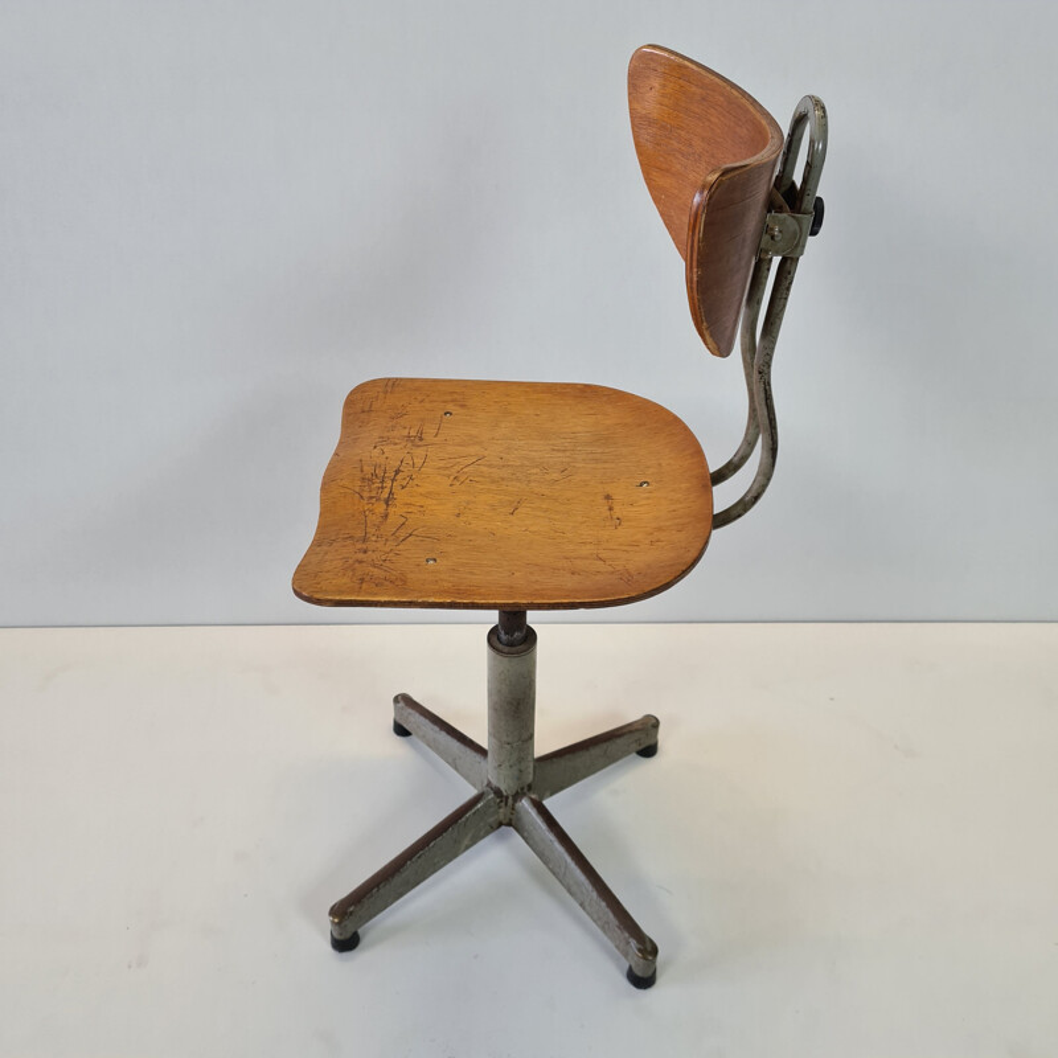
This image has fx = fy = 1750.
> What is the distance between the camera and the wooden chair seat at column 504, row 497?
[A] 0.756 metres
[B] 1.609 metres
[B]
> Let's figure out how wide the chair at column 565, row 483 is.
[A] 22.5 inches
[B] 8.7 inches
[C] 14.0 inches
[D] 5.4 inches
[C]
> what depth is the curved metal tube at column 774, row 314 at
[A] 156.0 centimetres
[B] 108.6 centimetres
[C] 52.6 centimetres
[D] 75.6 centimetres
[A]
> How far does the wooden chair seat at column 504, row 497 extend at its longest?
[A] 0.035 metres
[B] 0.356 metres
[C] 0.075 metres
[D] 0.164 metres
[B]
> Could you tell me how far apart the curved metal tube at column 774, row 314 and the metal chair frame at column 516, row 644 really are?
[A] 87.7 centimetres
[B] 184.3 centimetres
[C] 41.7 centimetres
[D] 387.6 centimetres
[C]
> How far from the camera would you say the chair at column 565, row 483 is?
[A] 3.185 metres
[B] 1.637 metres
[B]
